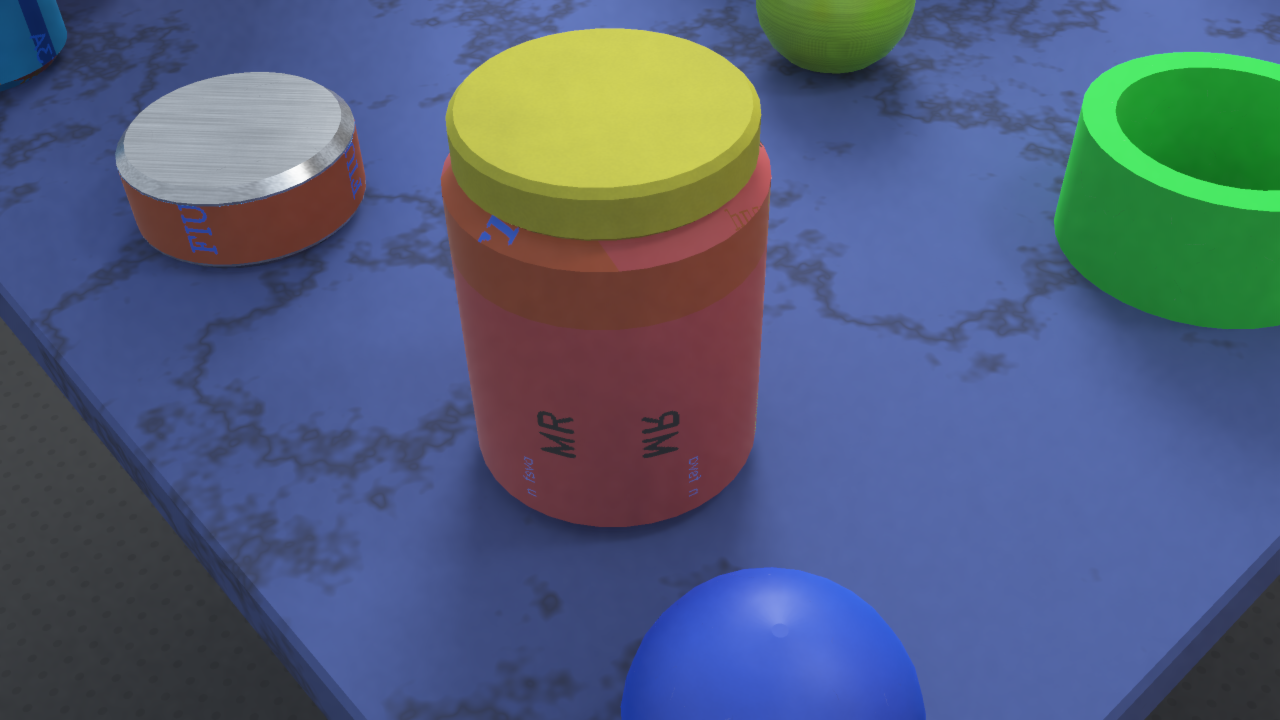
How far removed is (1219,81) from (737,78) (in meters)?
0.23

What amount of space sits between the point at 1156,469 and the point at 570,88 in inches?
8.14

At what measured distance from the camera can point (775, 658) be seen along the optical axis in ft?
0.84

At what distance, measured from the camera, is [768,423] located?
1.302ft

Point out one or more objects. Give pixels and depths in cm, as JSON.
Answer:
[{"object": "jar", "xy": [610, 270], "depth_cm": 29.8}]

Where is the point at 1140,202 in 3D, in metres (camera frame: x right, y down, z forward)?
(0.161, -0.051, 0.412)

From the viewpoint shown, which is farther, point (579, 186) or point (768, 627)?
point (579, 186)

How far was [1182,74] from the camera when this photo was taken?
0.46 meters

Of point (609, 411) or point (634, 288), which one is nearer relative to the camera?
point (634, 288)

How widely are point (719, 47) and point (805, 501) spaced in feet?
0.88

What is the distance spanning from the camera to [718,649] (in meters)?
0.26

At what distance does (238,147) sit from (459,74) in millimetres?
131

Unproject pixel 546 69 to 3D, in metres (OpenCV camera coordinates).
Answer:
(-0.024, -0.074, 0.327)

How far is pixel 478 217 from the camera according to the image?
30.9 centimetres

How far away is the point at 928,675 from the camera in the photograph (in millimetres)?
329

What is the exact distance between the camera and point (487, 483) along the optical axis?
381mm

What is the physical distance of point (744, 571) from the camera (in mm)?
283

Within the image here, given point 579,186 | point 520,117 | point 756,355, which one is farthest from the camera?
point 756,355
